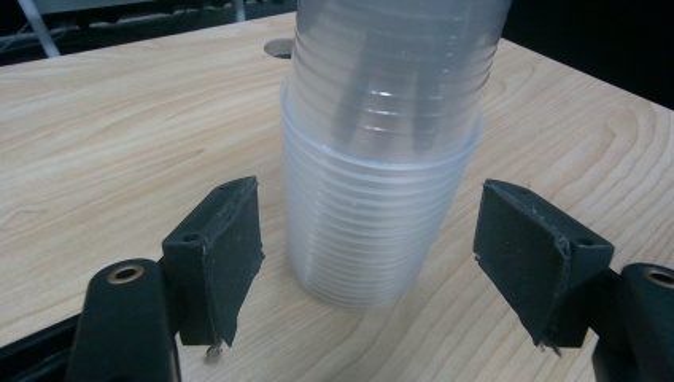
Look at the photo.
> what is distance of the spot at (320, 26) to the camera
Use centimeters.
8.7 cm
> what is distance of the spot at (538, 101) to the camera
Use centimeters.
32.2 cm
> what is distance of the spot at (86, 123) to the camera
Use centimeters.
24.4 cm
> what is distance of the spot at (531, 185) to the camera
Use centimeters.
23.7 cm
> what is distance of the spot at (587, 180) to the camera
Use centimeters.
24.6 cm
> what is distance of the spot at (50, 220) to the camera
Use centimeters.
18.4 cm
